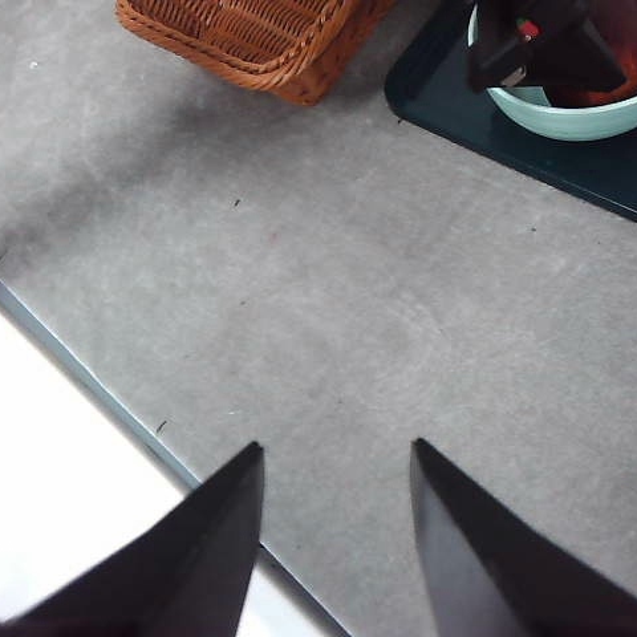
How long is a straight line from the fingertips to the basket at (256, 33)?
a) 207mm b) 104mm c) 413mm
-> c)
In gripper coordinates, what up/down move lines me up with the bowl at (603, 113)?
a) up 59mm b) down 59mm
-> a)
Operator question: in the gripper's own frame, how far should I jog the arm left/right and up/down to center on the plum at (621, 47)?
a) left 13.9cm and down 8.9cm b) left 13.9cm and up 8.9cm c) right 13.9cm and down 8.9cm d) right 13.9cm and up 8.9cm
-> d)
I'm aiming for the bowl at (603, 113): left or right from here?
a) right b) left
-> a)
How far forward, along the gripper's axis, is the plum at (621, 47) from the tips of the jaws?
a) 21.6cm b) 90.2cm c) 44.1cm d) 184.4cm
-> a)
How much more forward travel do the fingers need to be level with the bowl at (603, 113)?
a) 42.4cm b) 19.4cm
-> b)
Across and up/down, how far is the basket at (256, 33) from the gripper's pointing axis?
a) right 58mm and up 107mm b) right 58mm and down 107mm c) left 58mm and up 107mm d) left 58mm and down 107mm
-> c)
